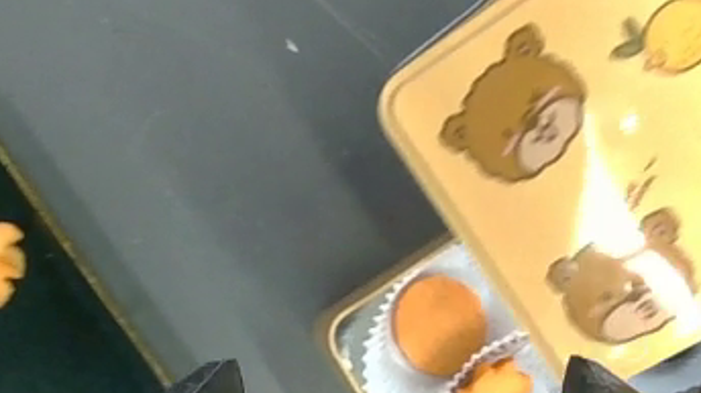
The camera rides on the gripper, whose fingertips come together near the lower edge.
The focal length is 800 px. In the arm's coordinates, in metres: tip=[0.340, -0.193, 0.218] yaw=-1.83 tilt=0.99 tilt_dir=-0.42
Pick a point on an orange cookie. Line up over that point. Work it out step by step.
Orange cookie: at (439, 322)
Going straight down, the gripper lands at: (298, 366)
Error right in the picture: about 0.060 m
Error up in the picture: about 0.019 m
Picture right, in the arm's axes = (cos(yaw), sin(yaw)) = (cos(-1.83), sin(-1.83)) = (-0.256, -0.967)
Picture up, in the arm's axes = (-sin(yaw), cos(yaw)) = (0.967, -0.256)
Move = error right * picture right + error up * picture up = 0.060 * (-0.256, -0.967) + 0.019 * (0.967, -0.256) = (0.003, -0.063) m
Goal = tip + move = (0.340, -0.193) + (0.003, -0.063) = (0.343, -0.256) m
Length of the move = sqrt(0.003^2 + (-0.063)^2) = 0.063 m
Already lined up (within 0.02 m)? 0.063 >= 0.02, so no
